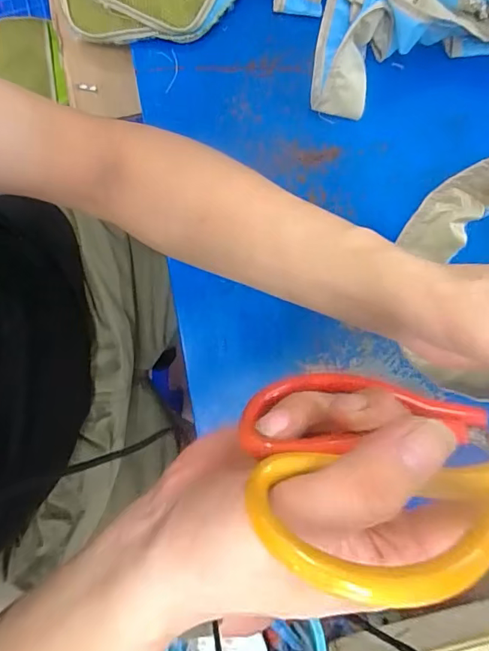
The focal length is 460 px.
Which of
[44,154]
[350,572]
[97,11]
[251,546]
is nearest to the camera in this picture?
[350,572]

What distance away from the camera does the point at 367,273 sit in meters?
0.26

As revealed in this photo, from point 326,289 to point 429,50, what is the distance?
0.37 meters

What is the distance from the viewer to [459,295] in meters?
0.23

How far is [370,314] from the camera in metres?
0.27

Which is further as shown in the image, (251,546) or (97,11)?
(97,11)

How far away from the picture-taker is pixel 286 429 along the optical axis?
0.701 ft

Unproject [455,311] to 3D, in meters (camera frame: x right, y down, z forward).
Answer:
(0.102, -0.011, 0.234)

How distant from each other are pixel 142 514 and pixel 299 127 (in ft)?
1.28

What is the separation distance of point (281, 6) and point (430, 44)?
16.9cm

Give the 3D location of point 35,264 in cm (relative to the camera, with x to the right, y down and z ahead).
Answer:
(-22.1, -6.8, 46.8)

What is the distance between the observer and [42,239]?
1.547 ft

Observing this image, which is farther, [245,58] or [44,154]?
[245,58]

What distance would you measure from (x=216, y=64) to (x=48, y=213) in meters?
0.25

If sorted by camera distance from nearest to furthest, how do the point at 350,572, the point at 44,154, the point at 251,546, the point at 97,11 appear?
1. the point at 350,572
2. the point at 251,546
3. the point at 44,154
4. the point at 97,11

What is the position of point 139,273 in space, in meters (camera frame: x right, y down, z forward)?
(-0.125, -0.066, 0.530)

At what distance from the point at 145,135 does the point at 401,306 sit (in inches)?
7.88

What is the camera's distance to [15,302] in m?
0.38

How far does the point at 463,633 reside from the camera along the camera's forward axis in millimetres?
426

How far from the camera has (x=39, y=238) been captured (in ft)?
1.54

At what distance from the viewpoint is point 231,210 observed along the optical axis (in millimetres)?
279

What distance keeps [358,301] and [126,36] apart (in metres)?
0.40

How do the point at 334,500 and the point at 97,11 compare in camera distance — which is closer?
the point at 334,500
